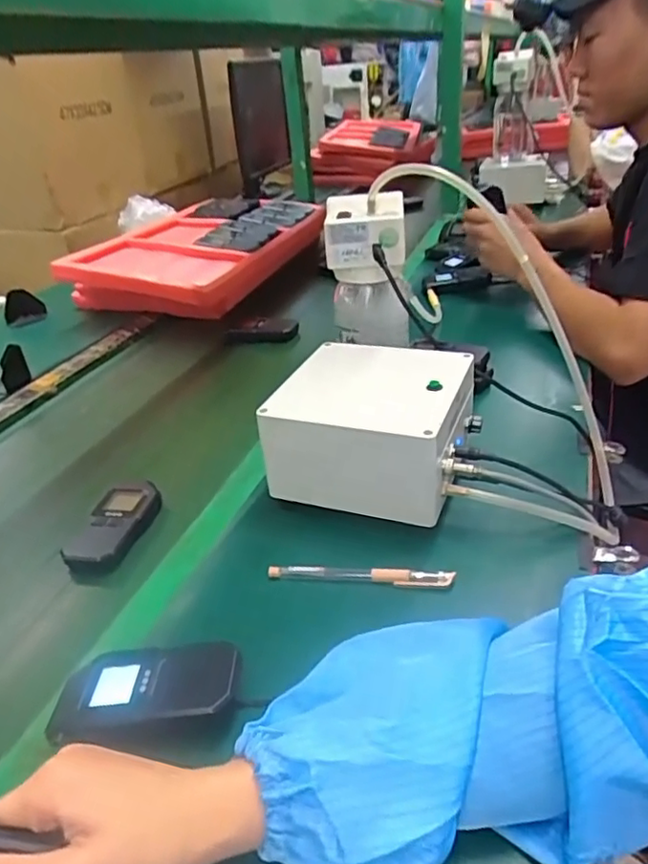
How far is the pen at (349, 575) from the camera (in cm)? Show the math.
Edge pixels: (268, 569), (454, 581)
Real size parallel to the image plane ≈ 15.1 cm
Size in pixels = √((454 - 268)² + (581 - 569)²) = 186 px
Focal length ≈ 610 px
Depth = focal length · real size / size in pixels = 610 · 15.1 / 186 = 49.5 cm
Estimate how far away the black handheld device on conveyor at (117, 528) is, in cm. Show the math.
Edge pixels: (149, 481), (75, 574)
Real size parallel to the image plane ≈ 11.3 cm
Size in pixels = √((149 - 75)² + (574 - 481)²) = 119 px
Depth = focal length · real size / size in pixels = 610 · 11.3 / 119 = 57.9 cm
